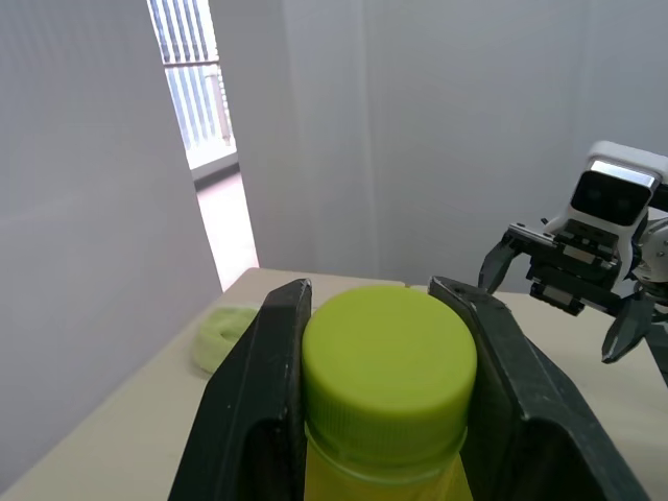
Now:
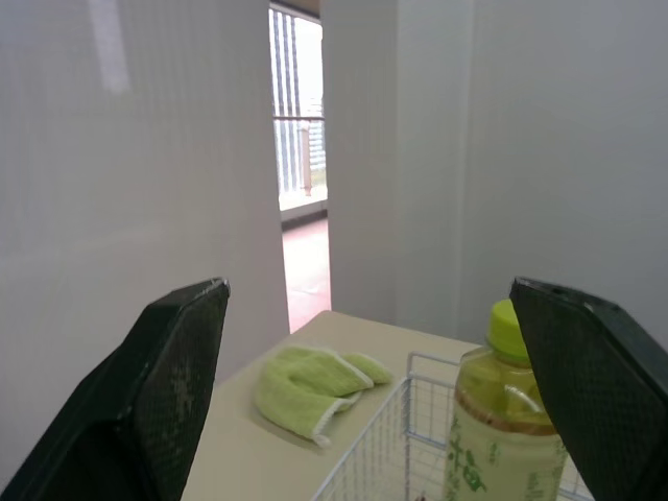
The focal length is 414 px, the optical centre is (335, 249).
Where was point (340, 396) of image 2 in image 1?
hidden
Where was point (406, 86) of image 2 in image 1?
[296, 49]
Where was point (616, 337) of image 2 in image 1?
on the gripper
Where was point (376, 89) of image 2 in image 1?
[268, 53]
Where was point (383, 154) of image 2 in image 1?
[283, 117]
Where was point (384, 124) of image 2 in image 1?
[280, 88]
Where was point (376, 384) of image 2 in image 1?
hidden
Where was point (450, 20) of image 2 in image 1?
out of view
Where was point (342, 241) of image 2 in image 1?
[258, 200]
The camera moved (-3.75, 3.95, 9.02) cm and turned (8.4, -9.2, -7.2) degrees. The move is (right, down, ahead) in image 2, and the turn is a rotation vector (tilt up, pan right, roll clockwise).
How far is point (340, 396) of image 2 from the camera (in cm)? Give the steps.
In image 1: hidden, so can't triangulate
Depth by eye ≈ 57.1 cm
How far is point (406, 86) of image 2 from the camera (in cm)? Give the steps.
In image 1: (296, 49)
Lens distortion: small
Without the rotation = (296, 49) rotated by (-8.4, 9.2, 7.2) degrees = (383, 120)
Disparity in y = 120 − 86 = 34 px
Pixels from centre = 120 − 249 = -129 px
Depth = (focal length × move down − pixels from centre × move ahead) / disparity = (414 × 3.95 − (-129) × 9.02) / 34 = (1635.3 − (-1163.58)) / 34 = 2798.88 / 34 = 82.3 cm
